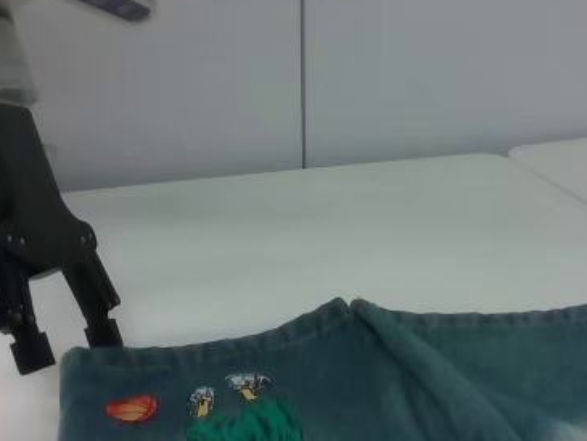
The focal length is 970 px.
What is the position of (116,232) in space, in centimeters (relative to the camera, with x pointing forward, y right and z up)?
(76.0, -13.7, -0.9)

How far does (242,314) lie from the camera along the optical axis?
62.5 cm

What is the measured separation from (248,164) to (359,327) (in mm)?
330

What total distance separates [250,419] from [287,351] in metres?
0.074

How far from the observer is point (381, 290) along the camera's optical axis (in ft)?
2.148

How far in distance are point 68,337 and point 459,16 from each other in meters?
0.479

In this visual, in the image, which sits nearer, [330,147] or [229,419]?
[229,419]

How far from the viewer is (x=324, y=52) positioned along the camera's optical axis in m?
0.867

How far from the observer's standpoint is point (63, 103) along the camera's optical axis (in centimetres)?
82.9

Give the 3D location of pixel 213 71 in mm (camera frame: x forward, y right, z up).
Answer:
(849, -70, 129)

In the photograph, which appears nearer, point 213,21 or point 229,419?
point 229,419

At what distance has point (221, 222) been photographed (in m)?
0.775

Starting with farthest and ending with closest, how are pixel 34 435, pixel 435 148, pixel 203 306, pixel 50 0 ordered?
pixel 435 148, pixel 50 0, pixel 203 306, pixel 34 435

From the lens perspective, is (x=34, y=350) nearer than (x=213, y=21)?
Yes

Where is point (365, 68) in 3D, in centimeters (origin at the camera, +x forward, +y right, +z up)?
(88.3, 6.6, 13.8)

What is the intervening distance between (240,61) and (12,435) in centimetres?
43.7

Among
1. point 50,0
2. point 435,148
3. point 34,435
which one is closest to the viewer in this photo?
point 34,435

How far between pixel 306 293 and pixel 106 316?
0.142 meters

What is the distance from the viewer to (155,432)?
50.2 centimetres

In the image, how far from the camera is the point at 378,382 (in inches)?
21.18

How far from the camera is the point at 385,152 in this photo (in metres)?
0.922

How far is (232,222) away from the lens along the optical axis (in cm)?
77.4

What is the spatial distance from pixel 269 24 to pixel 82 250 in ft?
1.203
